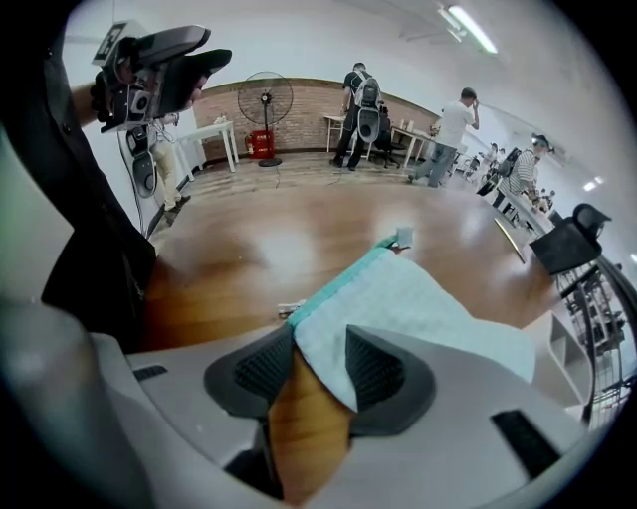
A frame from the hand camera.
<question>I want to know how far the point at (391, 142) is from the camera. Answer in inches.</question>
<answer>Its depth is about 93.5 in.</answer>
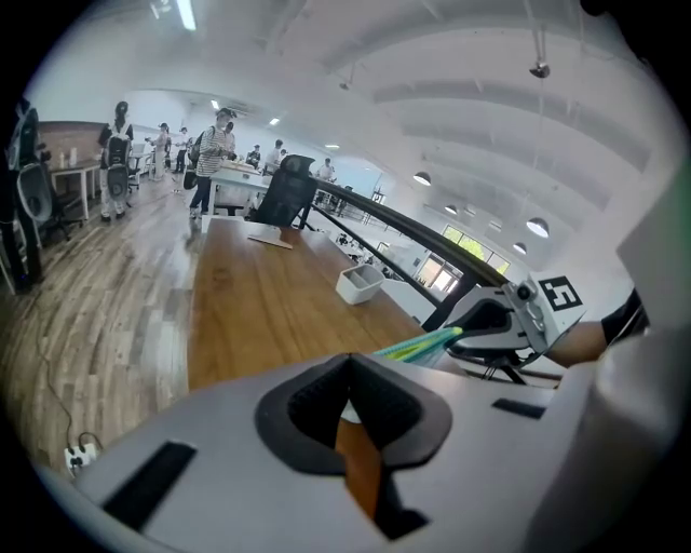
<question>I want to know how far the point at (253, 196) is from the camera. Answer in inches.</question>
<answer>Its depth is about 128.6 in.</answer>
